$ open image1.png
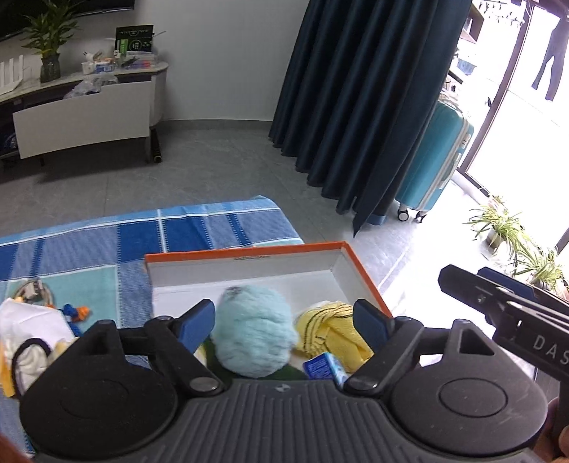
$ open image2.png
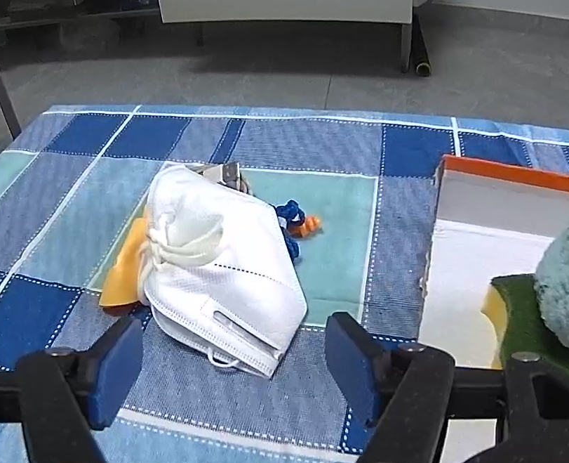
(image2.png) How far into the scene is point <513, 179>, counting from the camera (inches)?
11.7 inches
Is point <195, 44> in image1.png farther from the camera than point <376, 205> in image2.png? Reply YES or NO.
YES
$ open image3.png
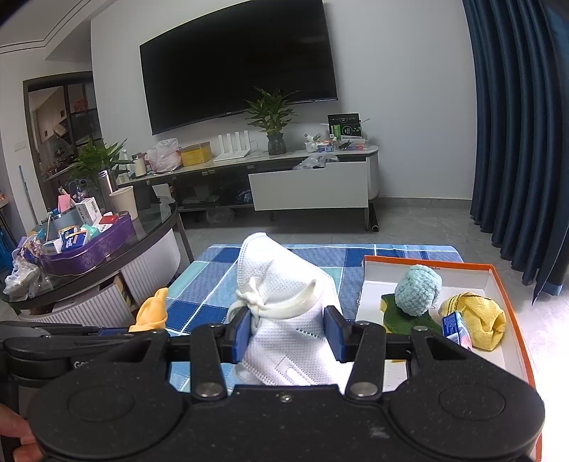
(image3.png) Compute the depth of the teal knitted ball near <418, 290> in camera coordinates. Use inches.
10.8 inches
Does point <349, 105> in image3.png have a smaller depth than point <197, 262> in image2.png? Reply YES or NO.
NO
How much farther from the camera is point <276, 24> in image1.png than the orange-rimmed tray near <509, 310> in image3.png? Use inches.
35.9 inches
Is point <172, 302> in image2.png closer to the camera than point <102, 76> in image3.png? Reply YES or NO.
YES
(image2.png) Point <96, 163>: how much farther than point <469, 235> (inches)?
3.5 inches
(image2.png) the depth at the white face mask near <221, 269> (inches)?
10.5 inches
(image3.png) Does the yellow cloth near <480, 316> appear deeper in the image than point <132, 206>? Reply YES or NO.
NO
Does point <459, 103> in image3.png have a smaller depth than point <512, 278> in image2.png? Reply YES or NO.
NO
